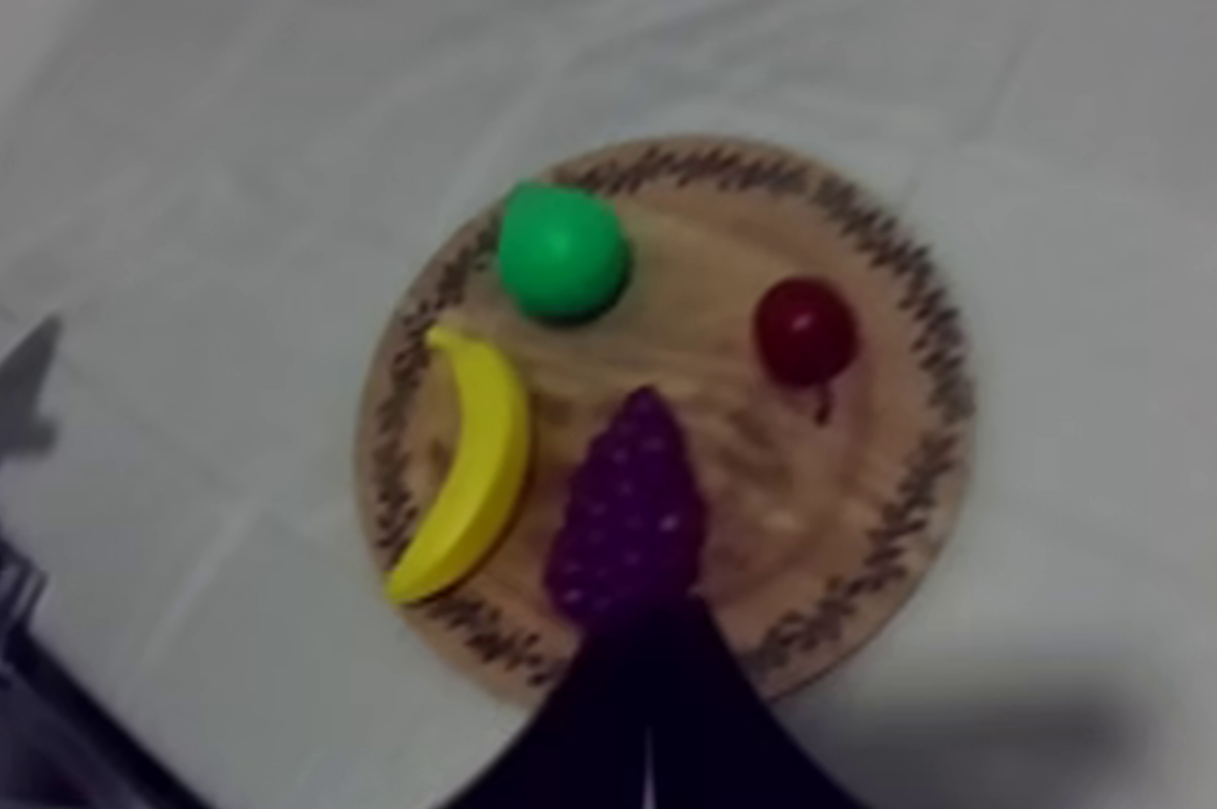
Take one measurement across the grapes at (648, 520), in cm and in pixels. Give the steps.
Real span: about 5.9 cm
Edges: (568, 497), (701, 535)
Span in the image = sqrt((701 - 568)^2 + (535 - 497)^2) = 138 px
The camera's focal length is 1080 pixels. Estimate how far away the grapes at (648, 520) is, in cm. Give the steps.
Distance = focal length * real span / span in the image = 1080 * 5.9 / 138 = 46.2 cm
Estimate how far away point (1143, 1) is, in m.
0.557
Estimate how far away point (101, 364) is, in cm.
62.2
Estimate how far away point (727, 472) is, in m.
0.497
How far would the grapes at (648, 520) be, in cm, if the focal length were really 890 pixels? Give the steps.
Distance = focal length * real span / span in the image = 890 * 5.9 / 138 = 38.1 cm
